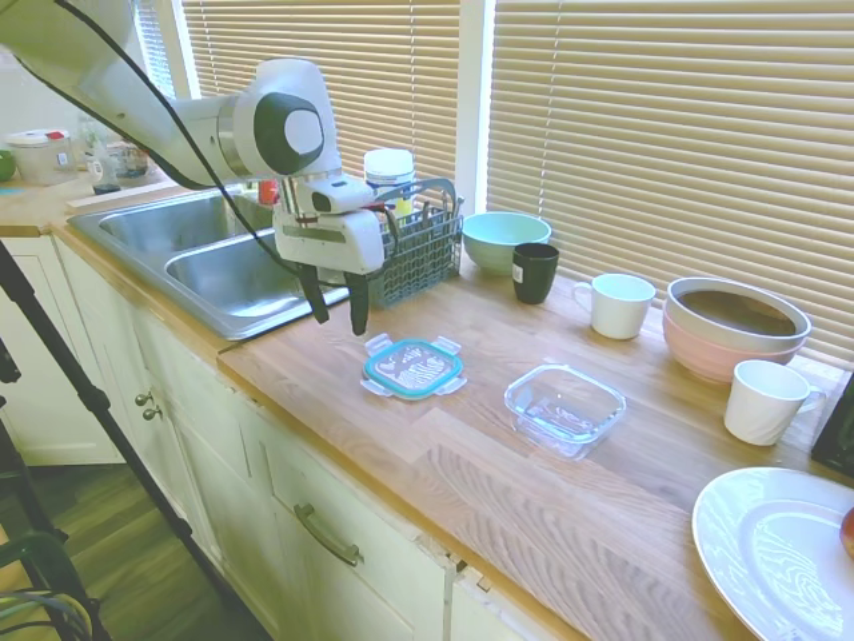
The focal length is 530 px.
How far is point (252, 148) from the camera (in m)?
0.54
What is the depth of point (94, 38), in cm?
36.7
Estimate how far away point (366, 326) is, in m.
0.74
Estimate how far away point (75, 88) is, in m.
0.43
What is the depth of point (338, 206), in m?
0.62
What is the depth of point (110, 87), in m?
0.48
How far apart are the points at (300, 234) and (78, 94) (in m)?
0.31
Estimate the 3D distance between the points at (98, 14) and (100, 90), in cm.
12.1
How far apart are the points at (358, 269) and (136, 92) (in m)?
0.29
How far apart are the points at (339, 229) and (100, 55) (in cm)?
31.5
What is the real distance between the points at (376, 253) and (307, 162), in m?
0.14
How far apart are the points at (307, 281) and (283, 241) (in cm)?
6.6
